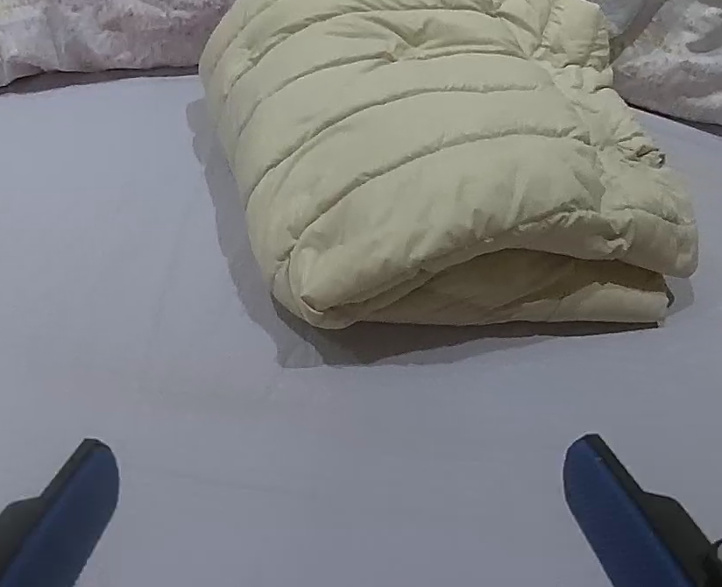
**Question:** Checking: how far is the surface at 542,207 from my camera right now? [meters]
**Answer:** Around 0.237 m

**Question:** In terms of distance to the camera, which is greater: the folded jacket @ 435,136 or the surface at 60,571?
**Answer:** The folded jacket @ 435,136

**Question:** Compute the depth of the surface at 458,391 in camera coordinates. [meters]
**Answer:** Around 0.262 m

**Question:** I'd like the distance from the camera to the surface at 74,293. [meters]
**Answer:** Around 0.278 m

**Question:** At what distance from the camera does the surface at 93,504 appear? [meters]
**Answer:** Around 0.092 m

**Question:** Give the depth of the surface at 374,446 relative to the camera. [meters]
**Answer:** Around 0.238 m

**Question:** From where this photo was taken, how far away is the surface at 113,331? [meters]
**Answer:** Around 0.263 m

